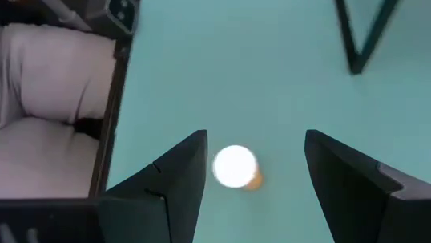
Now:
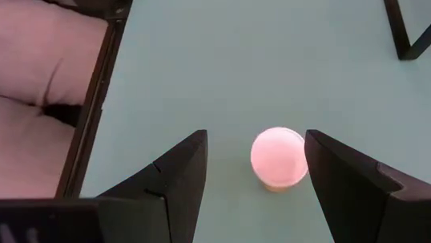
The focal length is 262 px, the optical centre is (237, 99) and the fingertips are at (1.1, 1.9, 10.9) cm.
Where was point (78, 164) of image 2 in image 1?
[102, 173]
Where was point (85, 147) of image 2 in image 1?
[106, 158]
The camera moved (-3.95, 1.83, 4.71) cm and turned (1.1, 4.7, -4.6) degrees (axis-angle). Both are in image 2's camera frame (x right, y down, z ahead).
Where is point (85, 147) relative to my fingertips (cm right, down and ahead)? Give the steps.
Match in image 1: (106, 158)
Lens distortion: small
Without the rotation = (106, 158) rotated by (-1.1, -4.7, 4.6) degrees = (72, 154)
Shift in x = 72 − 85 = -13 px
Pixels from centre = 72 − 237 = -165 px
Depth = (focal length × move right − pixels from centre × move ahead) ÷ shift = (262 × (-3.95) − (-165) × 4.71) ÷ (-13) = (-1034.9 − (-777.15)) ÷ (-13) = -257.75 ÷ (-13) = 19.8 cm
Right of the camera ≈ -11.7 cm
Down from the camera ≈ 3.7 cm
Offset = (right, down, depth) − fingertips = (-11.7, 3.7, 19.8) − (1.1, 1.9, 10.9) = (-12.8, 1.8, 8.9) cm
Would the fingertips close on that exact spot? no
